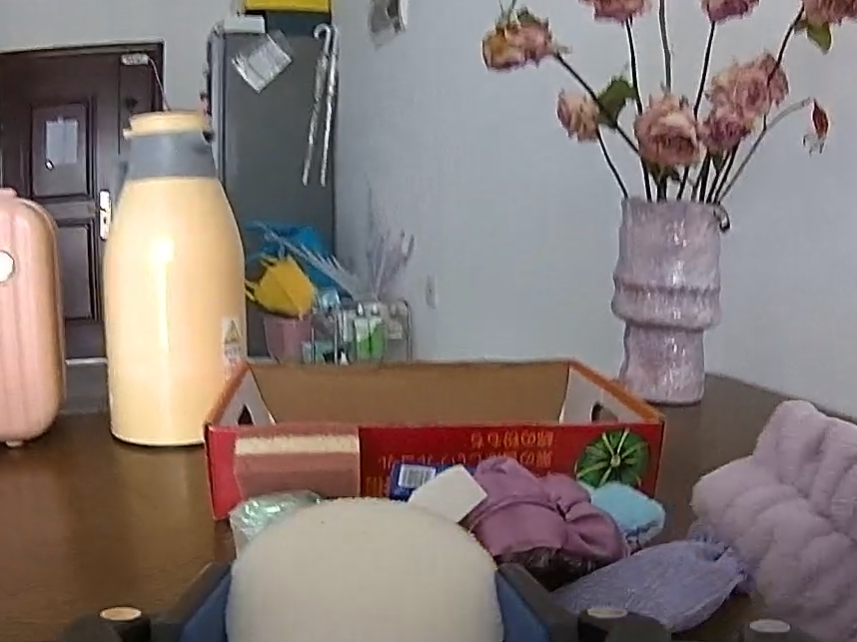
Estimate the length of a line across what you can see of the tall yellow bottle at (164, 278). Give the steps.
Physical size: about 13.4 cm
Edge pixels: (104, 282), (243, 275)
Apparent size = sqrt((243 - 104)^2 + (282 - 275)^2) = 139 px
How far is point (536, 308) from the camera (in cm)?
162.2
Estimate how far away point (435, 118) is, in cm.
211.4
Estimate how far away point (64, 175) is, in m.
4.49
